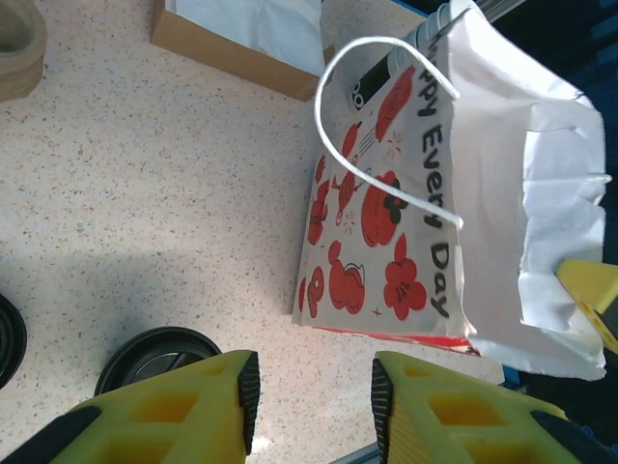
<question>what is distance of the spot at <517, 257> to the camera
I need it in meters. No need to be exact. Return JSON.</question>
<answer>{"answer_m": 0.30}</answer>
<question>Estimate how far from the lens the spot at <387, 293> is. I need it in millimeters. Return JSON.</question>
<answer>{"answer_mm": 247}</answer>
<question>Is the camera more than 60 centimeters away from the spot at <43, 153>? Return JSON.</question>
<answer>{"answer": false}</answer>
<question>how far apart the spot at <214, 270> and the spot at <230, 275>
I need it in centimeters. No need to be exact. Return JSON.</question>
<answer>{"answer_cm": 2}</answer>
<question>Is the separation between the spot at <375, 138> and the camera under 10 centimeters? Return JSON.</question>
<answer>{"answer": false}</answer>
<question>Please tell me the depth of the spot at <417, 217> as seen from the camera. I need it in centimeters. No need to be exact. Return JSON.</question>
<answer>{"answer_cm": 23}</answer>
